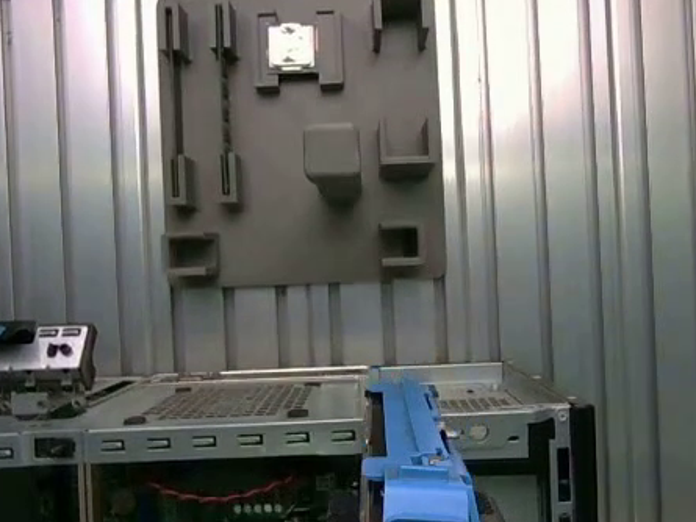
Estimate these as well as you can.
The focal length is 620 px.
What distance is the spot at (x=627, y=374) from the camera at (millimetres)?
Answer: 459
Work out how far the spot at (x=621, y=455) is from the camera's viewpoint. In millimetres, please.
Answer: 458
Check whether the distance from the camera to the spot at (x=380, y=57) is below 1000 mm.
Answer: yes
Between the spot at (x=299, y=399) and the spot at (x=645, y=344), which is nearer the lens?
Answer: spot at (x=299, y=399)
Camera-to-spot at (x=80, y=260) range (millimetres)?
Answer: 479
camera to the spot at (x=108, y=166) distance pls
In millimetres, please.
Answer: 480
Tell me how far it is between the spot at (x=645, y=344) and the spot at (x=621, y=455). In millimetres, please.
Answer: 87
